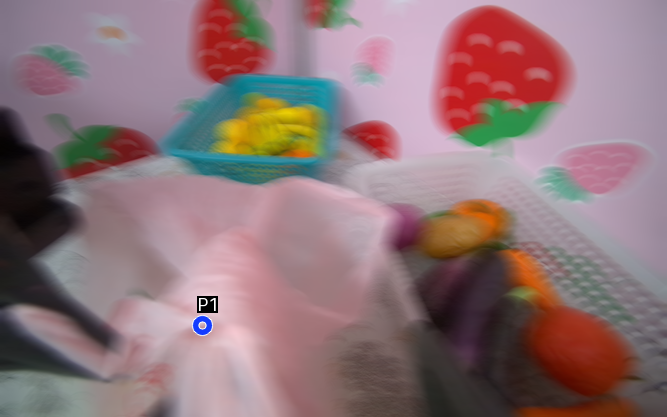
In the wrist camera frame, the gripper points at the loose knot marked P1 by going up.
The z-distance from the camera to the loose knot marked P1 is three inches.
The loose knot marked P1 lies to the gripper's left.
